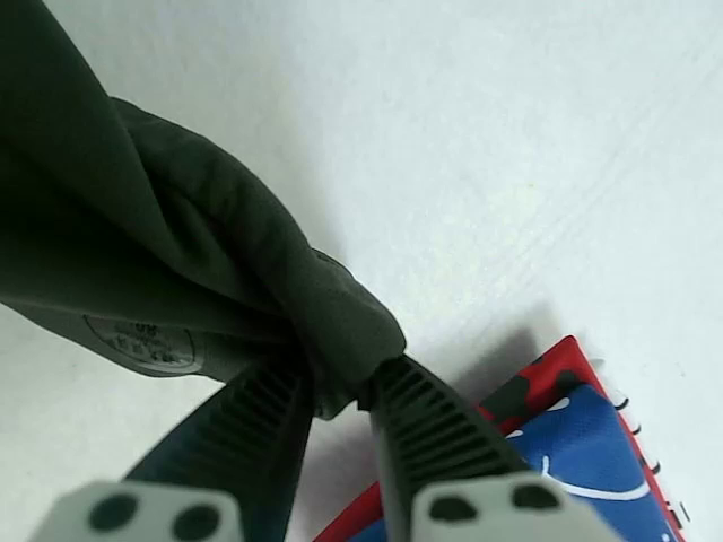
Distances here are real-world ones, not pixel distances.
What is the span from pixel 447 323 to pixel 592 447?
0.233 feet

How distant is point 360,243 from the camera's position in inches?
8.05

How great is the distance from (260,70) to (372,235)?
0.242 ft

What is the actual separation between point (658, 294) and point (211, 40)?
22.2cm

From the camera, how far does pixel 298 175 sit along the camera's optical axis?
194 millimetres

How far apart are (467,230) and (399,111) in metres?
0.06

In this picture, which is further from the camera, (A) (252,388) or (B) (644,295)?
(B) (644,295)

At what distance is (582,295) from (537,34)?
0.372 feet

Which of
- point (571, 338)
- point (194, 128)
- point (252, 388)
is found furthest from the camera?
point (571, 338)

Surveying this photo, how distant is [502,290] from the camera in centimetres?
22.3

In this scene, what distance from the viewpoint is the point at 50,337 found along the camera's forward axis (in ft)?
0.60

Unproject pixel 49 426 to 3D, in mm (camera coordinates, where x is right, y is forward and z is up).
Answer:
(-114, 190, -59)

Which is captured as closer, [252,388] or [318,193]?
[252,388]

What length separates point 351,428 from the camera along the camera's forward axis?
219 millimetres

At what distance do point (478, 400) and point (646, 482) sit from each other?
7.1 cm

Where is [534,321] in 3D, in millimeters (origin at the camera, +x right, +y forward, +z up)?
(80, 230, -24)

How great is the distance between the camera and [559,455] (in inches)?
7.47

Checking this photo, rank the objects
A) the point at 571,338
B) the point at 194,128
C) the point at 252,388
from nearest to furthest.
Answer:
the point at 252,388, the point at 194,128, the point at 571,338

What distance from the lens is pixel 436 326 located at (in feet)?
0.72

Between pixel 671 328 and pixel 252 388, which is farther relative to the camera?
pixel 671 328

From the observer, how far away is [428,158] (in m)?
0.20

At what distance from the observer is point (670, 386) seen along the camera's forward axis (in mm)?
254

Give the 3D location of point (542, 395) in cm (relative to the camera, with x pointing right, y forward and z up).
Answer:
(7.5, 20.7, -5.2)
